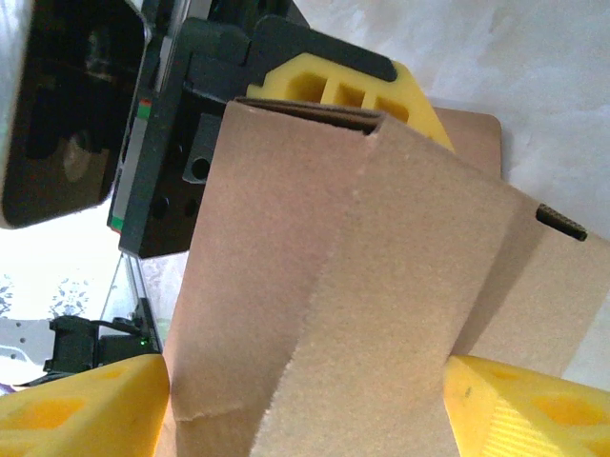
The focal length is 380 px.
Q1. What is the depth value of the spot at column 482, row 326?
A. 97 millimeters
B. 53 millimeters
A1. A.

Q2. The spot at column 261, row 381: less than 200 millimeters from camera?
A. Yes
B. No
A2. A.

Q3. Check whether the distance from the camera to the folded wall seen at column 315, row 287 exceeds 40 millimeters.
A. No
B. Yes
A3. B.

Q4. Depth of the spot at column 196, row 196 from the viewer?
A. 68 millimeters
B. 123 millimeters
A4. B.

Q5. Tell me how far it is between the spot at column 196, row 196 and the folded wall seen at column 315, row 287.
A. 45 millimeters
B. 117 millimeters
C. 72 millimeters
D. 28 millimeters
A5. C.

Q6. What's the camera depth reading for the spot at column 67, row 257?
A. 1541 millimeters
B. 734 millimeters
A6. B.

Q7. In this picture, how far from the camera is the spot at column 47, row 414?
A. 71 millimeters
B. 126 millimeters
A7. A.

